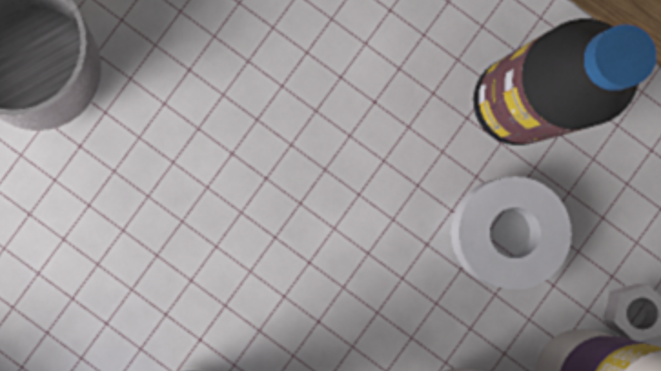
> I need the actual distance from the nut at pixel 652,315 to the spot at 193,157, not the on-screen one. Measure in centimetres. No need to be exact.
31
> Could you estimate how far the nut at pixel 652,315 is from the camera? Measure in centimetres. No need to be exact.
63
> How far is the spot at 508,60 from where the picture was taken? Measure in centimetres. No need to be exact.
58
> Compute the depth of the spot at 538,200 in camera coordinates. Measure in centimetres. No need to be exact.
62
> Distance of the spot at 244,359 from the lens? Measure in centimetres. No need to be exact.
61
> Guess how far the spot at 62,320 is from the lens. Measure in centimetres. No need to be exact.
59
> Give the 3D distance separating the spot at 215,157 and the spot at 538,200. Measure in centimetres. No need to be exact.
20
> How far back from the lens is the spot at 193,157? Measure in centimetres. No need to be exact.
61
